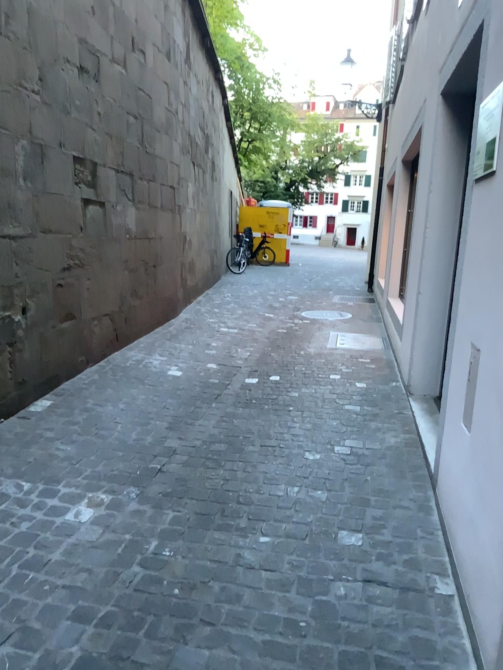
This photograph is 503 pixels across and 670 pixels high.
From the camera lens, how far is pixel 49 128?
12.3ft

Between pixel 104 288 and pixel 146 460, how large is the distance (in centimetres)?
221

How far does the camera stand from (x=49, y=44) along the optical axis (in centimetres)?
373

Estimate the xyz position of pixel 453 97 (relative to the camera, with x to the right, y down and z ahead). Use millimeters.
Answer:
(1005, -1145, 2756)

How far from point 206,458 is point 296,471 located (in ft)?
1.62

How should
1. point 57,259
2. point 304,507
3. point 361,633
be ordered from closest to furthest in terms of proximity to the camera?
point 361,633, point 304,507, point 57,259

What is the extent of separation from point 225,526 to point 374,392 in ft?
6.76

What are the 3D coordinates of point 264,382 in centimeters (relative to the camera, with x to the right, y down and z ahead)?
(11, 43, 435)

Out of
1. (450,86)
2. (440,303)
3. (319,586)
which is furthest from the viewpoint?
(440,303)

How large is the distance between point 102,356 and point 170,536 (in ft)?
8.88

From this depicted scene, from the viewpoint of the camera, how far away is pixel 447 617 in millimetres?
1822

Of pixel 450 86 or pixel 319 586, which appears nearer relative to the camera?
pixel 319 586

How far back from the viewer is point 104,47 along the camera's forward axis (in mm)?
4727

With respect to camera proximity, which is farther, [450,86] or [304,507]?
[450,86]

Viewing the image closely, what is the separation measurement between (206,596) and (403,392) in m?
2.59

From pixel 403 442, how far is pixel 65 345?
2470mm

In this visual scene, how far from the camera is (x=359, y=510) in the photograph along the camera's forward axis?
2.47 m

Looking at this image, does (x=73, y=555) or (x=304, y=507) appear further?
(x=304, y=507)

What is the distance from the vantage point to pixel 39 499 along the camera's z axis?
8.25 feet

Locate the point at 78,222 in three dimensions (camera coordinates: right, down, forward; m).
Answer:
(-1.31, -0.80, 4.23)

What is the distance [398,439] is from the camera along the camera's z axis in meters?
3.25

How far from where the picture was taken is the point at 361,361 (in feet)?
16.3

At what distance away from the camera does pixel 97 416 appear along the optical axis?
3512 mm
